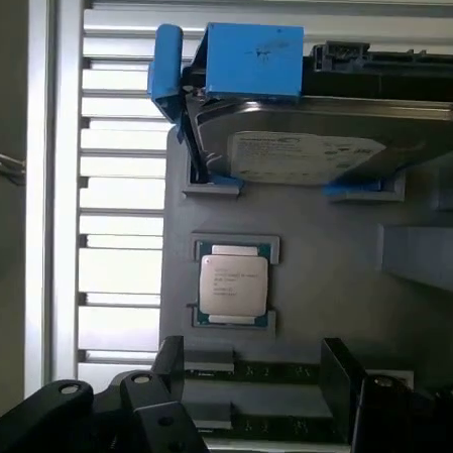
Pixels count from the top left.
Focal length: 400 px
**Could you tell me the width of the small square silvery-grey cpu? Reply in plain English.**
For the small square silvery-grey cpu, the width is 1.7 inches.

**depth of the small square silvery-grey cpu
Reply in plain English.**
Looking through the camera, the small square silvery-grey cpu is about 9.8 inches away.

